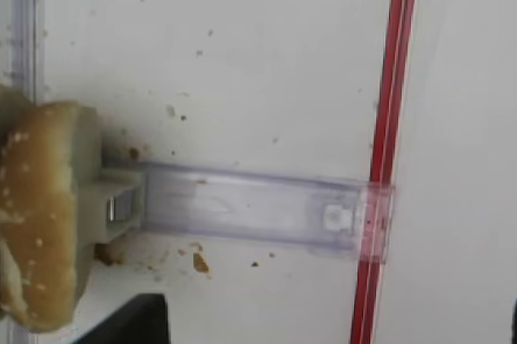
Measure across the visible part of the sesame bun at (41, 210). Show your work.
Physical size ≈ 7.8 cm
Endpoints: (31, 330), (51, 103)
Apparent size = √((51 - 31)² + (330 - 103)²) = 228 px
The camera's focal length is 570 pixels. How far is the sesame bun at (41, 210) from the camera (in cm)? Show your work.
Depth = focal length × physical size / apparent size = 570 × 7.8 / 228 = 19.5 cm
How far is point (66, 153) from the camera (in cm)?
18.7
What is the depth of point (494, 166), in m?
0.264
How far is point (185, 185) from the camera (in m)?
0.266
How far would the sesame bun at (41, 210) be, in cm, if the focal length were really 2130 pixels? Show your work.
Depth = focal length × physical size / apparent size = 2130 × 7.8 / 228 = 72.9 cm
